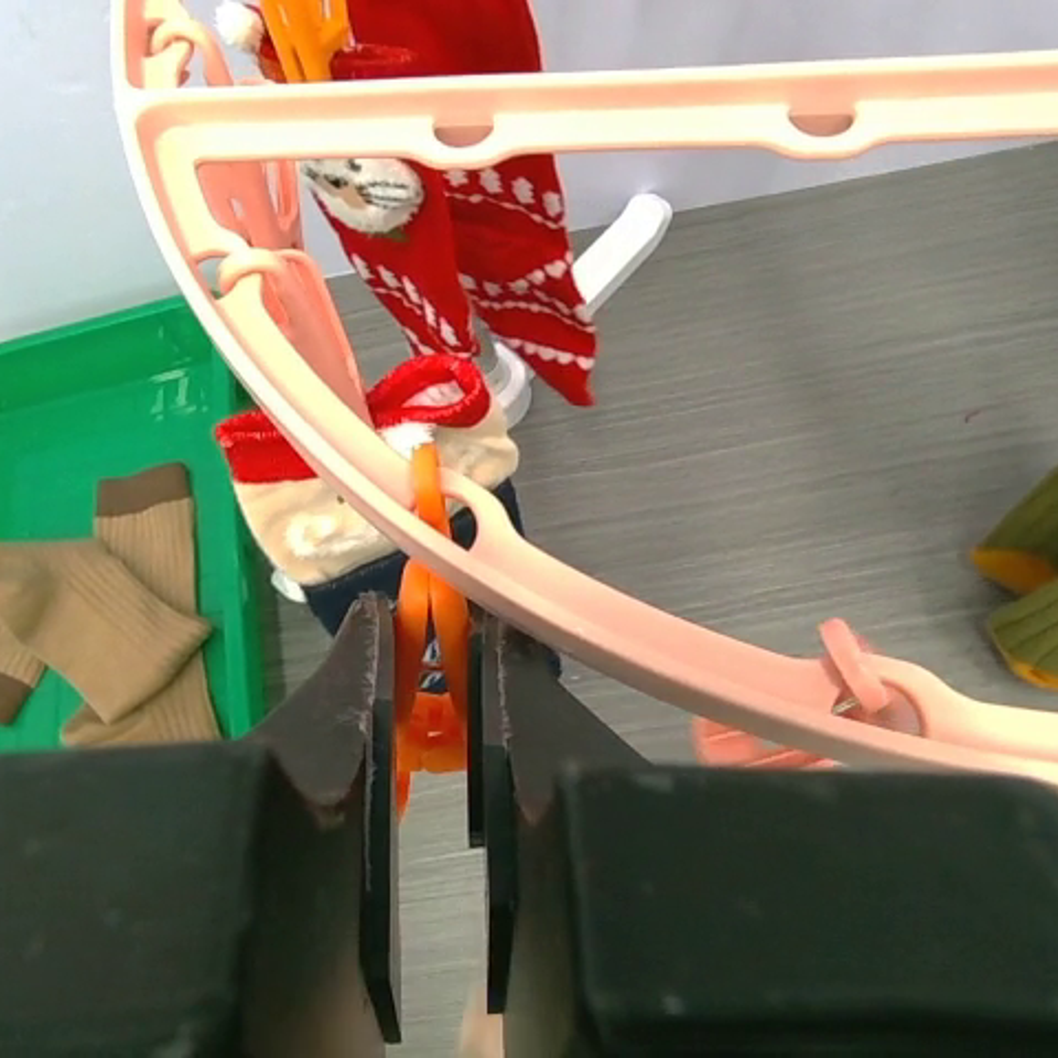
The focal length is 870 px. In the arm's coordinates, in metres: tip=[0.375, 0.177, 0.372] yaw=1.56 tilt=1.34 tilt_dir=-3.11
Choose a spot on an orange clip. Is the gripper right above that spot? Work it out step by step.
Orange clip: at (435, 605)
Where the gripper would land: (450, 631)
Offset right in the picture: about 0.001 m
Offset up in the picture: about -0.003 m
Picture right, in the arm's axes = (cos(yaw), sin(yaw)) = (cos(1.56), sin(1.56)) = (0.011, 1.000)
Picture up, in the arm's axes = (-sin(yaw), cos(yaw)) = (-1.000, 0.011)
Move = offset right * picture right + offset up * picture up = 0.001 * (0.011, 1.000) + (-0.003) * (-1.000, 0.011) = (0.003, 0.001) m
Goal = tip + move = (0.375, 0.177) + (0.003, 0.001) = (0.378, 0.178) m
Length of the move = sqrt(0.003^2 + 0.001^2) = 0.003 m
Lined up (within 0.02 m)? 0.003 < 0.02, so yes
